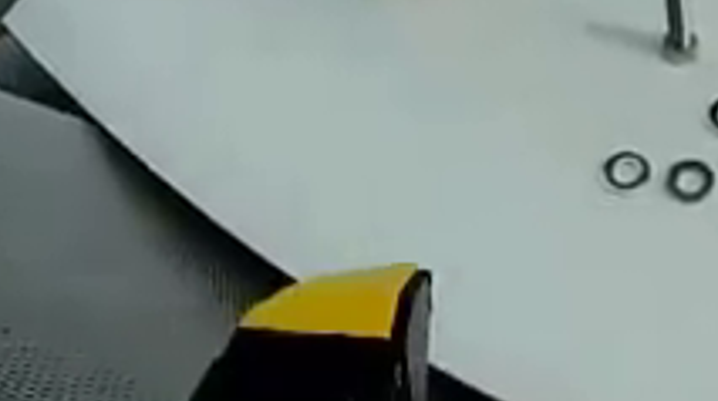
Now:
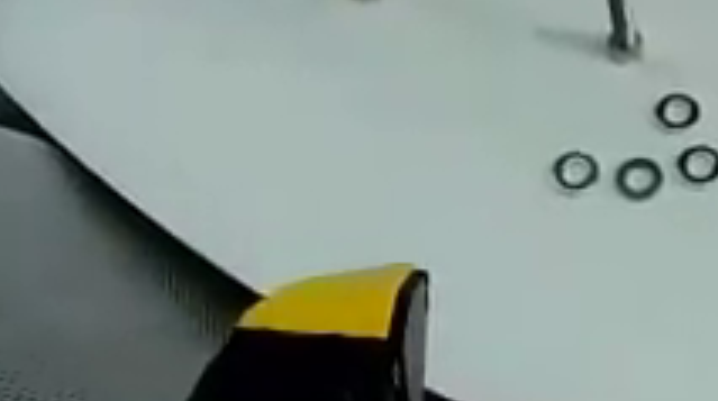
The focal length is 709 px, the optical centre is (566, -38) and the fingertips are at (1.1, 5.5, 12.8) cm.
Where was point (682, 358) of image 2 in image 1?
out of view
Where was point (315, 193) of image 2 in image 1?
[359, 183]
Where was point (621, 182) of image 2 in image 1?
[672, 184]
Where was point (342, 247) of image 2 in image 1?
[383, 238]
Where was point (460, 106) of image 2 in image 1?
[510, 101]
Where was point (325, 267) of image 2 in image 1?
[340, 263]
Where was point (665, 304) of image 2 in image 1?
[707, 308]
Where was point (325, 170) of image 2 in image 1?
[370, 160]
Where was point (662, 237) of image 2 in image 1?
[709, 241]
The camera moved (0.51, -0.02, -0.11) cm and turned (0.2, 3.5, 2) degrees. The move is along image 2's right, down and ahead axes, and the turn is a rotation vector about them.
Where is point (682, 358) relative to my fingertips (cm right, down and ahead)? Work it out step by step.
In image 1: out of view, so can't triangulate
Depth by eye ~ 22.4 cm
Right of the camera ~ 4.2 cm
Down from the camera ~ 14.3 cm
From the fingertips = (right, down, depth) - fingertips = (4.2, 14.3, 22.4) - (1.1, 5.5, 12.8) = (3.1, 8.8, 9.6) cm
Between the fingers? no
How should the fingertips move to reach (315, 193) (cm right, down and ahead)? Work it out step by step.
In image 1: (359, 183)
Lens distortion: too large to triangulate
Depth by eye ~ 29.4 cm
Right of the camera ~ -11.4 cm
Down from the camera ~ 10.5 cm
From the fingertips = (right, down, depth) - fingertips = (-11.4, 10.5, 29.4) - (1.1, 5.5, 12.8) = (-12.5, 5.0, 16.6) cm
Between the fingers? no
